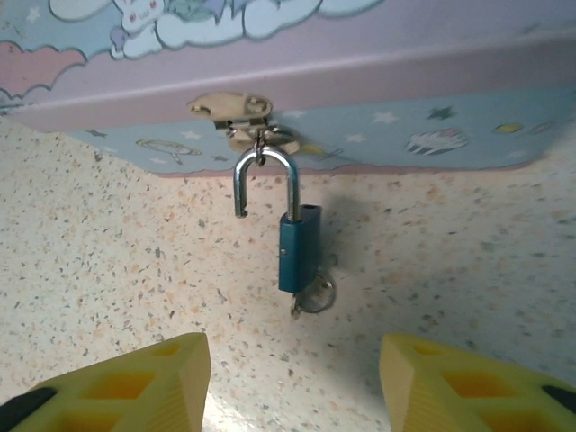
**Question:** Is the distance from the camera to the teal-blue padlock seen at <298, 251> greater than the distance to the key seen at <315, 295>? (yes/no)
**Answer:** no

**Question:** Next, the distance between point <139, 399> and the teal-blue padlock seen at <298, 251>. I need it in cm. Digits only.
**Answer:** 6.3

**Question:** Can you estimate how far the metal hasp seen at <238, 112> is from the pale blue cartoon tin seen at <378, 81>? I need it in cm. Digits only.
**Answer:** 3.5

**Question:** Please compare point <456, 193> and the pale blue cartoon tin seen at <378, 81> and say which is nearer to the camera.
**Answer:** pale blue cartoon tin seen at <378, 81>

